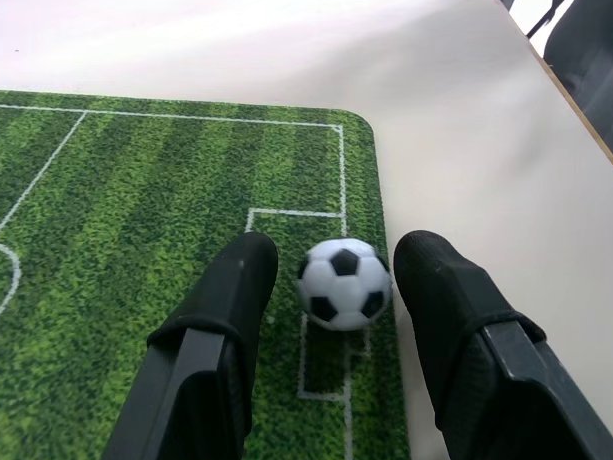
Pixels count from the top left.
Q: Depth estimate for the field mat at (138, 240), please. Tell me briefly.
A: Roughly 0.127 m.
Q: Say how far the soccer ball at (344, 283) is from the field mat at (138, 240). Answer in a sentence.
A: They're about 0.072 m apart.
Q: Camera distance of the soccer ball at (344, 283)? Answer in a sentence.
A: It's 0.092 m away.
Q: I'd like the distance from the camera to pixel (109, 148). Tell me briefly.
A: About 0.157 m from the camera.
Q: Estimate how far pixel (282, 225) lies from pixel (33, 107) in the physical scene. Tell me briefly.
A: ~0.133 m
Q: Pixel (306, 15): more than 0.19 m from the lens or not?
A: Yes
